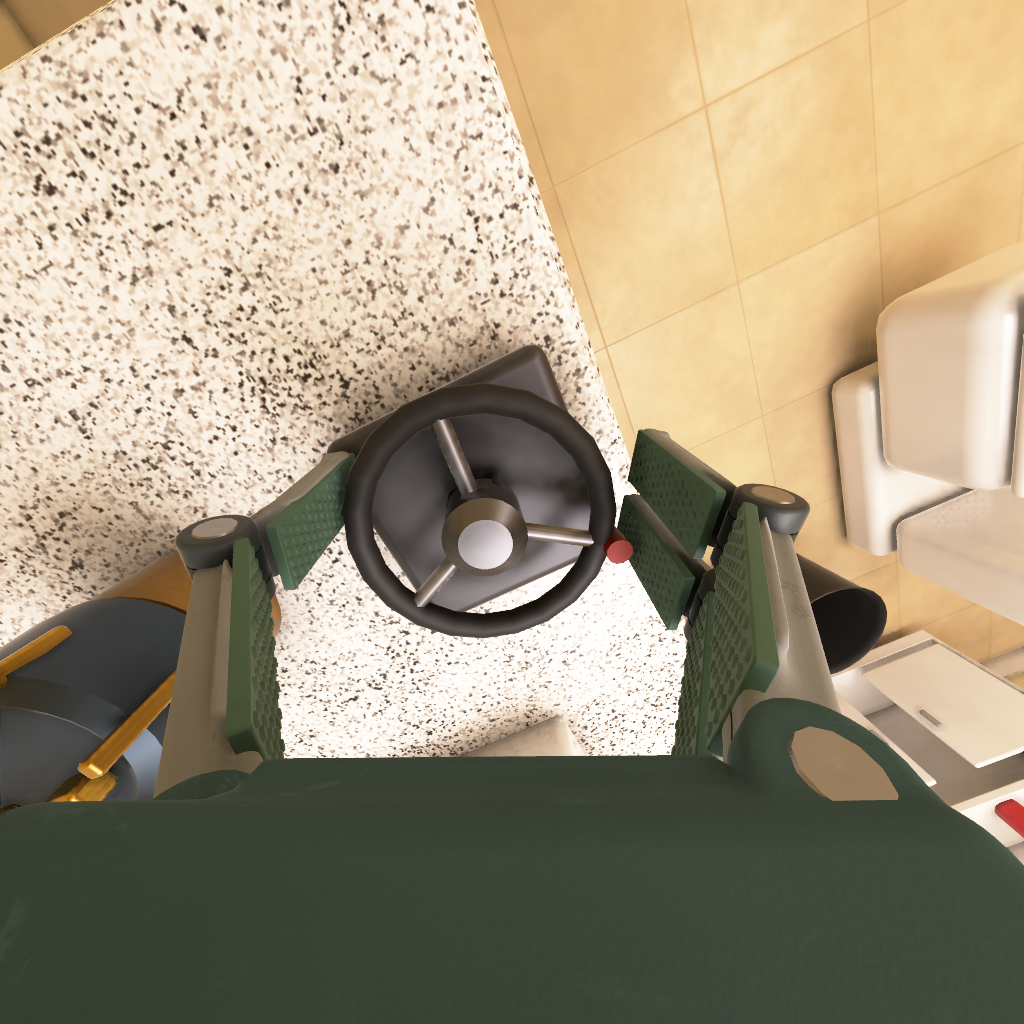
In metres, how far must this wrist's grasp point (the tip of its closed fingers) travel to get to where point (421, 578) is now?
0.071

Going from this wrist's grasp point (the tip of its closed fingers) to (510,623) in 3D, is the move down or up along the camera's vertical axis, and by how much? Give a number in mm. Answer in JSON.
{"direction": "down", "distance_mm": 64}

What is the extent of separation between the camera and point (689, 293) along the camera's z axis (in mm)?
1037

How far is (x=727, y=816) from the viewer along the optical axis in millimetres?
38

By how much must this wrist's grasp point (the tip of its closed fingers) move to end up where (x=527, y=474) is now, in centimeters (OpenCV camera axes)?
(1.6, -1.0, 1.7)

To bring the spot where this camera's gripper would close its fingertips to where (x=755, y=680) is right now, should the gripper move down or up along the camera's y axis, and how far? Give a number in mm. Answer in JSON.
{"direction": "down", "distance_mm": 36}

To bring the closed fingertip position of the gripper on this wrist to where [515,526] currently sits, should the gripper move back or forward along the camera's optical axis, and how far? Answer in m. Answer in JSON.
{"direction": "back", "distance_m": 0.025}

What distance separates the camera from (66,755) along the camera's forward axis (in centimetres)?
14.7

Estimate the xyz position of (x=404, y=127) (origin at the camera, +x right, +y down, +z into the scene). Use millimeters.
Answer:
(-49, -175, 170)

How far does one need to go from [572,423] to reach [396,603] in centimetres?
11.2

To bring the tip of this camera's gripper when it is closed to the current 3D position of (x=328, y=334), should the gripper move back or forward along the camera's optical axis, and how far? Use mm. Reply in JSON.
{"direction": "forward", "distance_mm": 21}

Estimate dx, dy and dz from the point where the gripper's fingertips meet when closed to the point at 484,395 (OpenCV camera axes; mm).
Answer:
(-2, -36, -33)

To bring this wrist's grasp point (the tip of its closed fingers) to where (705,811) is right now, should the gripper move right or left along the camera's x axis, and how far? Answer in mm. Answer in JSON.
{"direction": "right", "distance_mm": 28}

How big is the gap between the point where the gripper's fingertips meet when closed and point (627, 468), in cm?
10.8

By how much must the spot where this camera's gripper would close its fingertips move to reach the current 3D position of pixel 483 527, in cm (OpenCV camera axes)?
(-0.3, 1.5, -2.9)

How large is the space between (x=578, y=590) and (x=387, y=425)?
4.43 inches

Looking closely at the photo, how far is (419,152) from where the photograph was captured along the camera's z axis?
0.569ft

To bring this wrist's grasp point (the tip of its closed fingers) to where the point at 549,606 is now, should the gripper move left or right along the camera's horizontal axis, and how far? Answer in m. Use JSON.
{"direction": "right", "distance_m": 0.026}

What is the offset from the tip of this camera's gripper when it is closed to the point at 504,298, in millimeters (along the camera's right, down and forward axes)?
(4, -104, 23)

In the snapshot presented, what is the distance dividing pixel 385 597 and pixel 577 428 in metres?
0.113
